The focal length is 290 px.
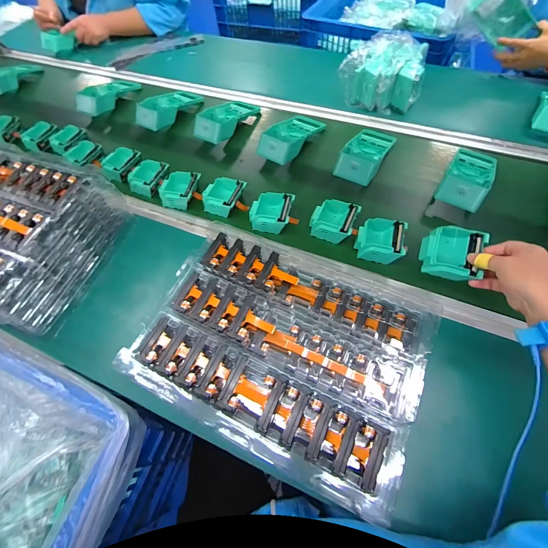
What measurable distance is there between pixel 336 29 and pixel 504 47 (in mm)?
499

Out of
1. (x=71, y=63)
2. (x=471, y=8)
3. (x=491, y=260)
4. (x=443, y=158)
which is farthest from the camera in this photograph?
(x=71, y=63)

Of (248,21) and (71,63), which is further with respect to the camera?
(248,21)

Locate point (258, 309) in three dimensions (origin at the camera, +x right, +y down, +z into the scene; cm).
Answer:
(-2.4, 5.4, 43.3)

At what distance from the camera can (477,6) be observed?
0.75 meters

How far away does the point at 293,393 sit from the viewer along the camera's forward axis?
1.192 ft

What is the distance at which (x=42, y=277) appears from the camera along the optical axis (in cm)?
45.1

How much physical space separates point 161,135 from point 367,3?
43.91 inches

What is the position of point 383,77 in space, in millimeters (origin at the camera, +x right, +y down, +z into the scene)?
(263, -473, 687)

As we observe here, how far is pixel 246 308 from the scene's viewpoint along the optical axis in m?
0.42

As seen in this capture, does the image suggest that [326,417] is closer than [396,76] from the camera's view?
Yes

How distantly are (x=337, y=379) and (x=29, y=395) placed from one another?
459 mm

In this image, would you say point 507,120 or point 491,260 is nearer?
point 491,260

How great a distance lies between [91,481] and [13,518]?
0.22 metres

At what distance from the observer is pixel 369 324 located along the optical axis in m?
0.43

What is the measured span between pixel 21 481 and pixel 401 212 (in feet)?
2.69

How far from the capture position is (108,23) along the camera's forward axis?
3.343 feet

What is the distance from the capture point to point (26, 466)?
454 mm

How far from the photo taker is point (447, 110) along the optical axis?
2.905 feet

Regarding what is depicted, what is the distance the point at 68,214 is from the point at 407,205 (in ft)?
2.08

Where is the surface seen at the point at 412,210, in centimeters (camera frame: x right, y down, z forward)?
(29.2, -13.4, 60.1)

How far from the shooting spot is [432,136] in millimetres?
698

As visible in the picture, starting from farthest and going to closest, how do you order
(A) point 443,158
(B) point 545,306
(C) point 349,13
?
(C) point 349,13 → (A) point 443,158 → (B) point 545,306
